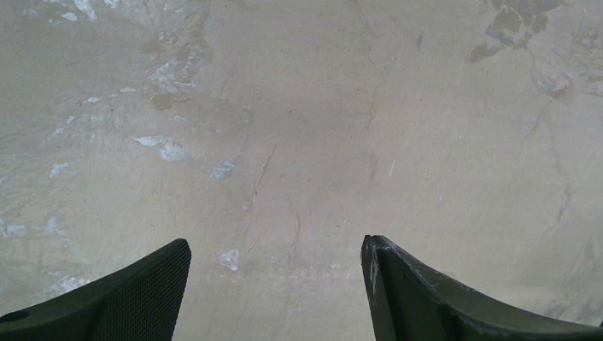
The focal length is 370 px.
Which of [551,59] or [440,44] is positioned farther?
[551,59]

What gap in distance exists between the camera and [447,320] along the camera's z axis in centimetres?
7.7

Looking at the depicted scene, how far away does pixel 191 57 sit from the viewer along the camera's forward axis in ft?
0.847

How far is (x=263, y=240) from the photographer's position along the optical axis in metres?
0.287

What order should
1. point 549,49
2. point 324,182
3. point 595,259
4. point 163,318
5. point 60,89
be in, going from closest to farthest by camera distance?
1. point 163,318
2. point 60,89
3. point 324,182
4. point 549,49
5. point 595,259

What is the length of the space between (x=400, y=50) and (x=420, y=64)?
22 mm

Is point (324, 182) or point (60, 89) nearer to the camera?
point (60, 89)

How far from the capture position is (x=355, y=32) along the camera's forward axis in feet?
0.953

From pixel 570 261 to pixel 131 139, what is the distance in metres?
0.441

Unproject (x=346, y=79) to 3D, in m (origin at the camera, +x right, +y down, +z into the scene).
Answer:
(0.035, -0.072, 0.292)

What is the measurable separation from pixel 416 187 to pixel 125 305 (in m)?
0.272

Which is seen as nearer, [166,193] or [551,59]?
[166,193]

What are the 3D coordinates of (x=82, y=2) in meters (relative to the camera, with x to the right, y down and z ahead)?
(-0.141, -0.108, 0.236)

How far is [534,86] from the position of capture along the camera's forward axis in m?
0.346

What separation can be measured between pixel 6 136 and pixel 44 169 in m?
0.029

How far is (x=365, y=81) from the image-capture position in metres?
0.297

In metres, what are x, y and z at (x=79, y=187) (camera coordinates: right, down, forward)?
(-0.151, 0.012, 0.246)

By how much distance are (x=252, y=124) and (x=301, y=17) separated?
0.088 m

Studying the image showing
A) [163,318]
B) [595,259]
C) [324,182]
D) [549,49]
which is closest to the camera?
[163,318]

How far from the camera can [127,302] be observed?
0.303 feet

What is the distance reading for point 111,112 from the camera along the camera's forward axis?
0.247 meters

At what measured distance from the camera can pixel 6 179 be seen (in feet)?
0.767

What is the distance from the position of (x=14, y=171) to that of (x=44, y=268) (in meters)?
0.068
